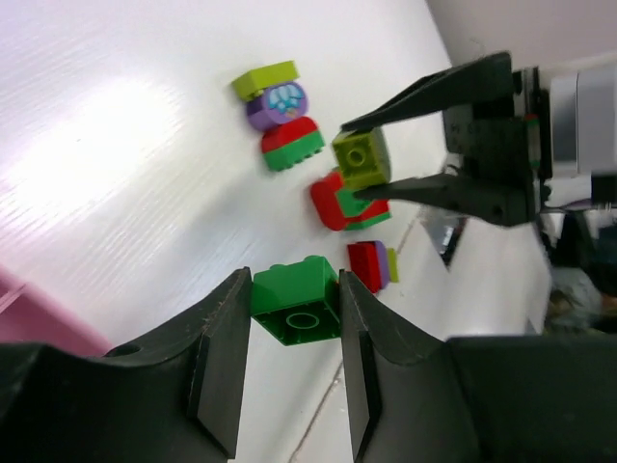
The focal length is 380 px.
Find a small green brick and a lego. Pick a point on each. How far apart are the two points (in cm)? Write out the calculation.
Small green brick: pixel (361, 151), depth ≈ 27.3 cm
Lego: pixel (294, 299), depth ≈ 13.7 cm
Difference across the image ≈ 9.2 cm
Depth difference = 27.3 - 13.7 = 13.6 cm
Straight-line distance = √(difference across the image² + depth difference²) = √(9.2² + 13.6²) = 16.4 cm
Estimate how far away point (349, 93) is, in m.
0.51
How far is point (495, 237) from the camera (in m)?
0.81
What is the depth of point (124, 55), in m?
0.31
